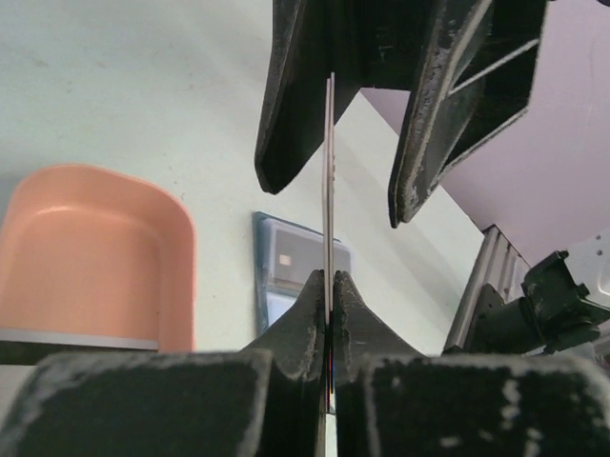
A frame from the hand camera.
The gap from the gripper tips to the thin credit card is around 0.181 metres.
